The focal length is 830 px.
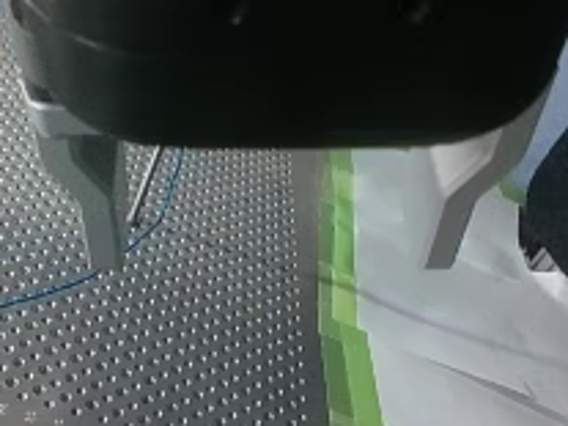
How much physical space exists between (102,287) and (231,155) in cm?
31.4

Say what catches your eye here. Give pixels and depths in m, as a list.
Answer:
- white sheet (503, 388): 0.838 m

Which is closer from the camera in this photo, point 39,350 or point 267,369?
point 39,350

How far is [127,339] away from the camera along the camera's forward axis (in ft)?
2.18

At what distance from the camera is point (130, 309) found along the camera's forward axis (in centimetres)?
69.3

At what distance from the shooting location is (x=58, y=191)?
2.557 ft

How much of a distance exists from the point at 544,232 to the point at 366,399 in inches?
19.90

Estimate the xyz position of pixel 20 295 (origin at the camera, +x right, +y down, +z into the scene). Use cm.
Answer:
(-21.1, 6.6, 65.2)

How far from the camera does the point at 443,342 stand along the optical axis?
85.9 centimetres

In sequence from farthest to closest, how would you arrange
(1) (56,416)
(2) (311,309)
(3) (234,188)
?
(3) (234,188), (2) (311,309), (1) (56,416)

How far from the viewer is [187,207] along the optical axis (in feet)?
2.78

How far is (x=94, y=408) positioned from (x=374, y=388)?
0.26 metres

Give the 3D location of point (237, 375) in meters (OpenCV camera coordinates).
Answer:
(-0.038, 0.133, 0.684)

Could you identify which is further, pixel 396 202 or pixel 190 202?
pixel 396 202

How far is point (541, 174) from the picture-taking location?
1185 millimetres

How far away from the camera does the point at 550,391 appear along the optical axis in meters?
0.87

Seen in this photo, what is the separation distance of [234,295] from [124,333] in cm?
13.0

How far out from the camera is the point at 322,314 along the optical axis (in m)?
0.80
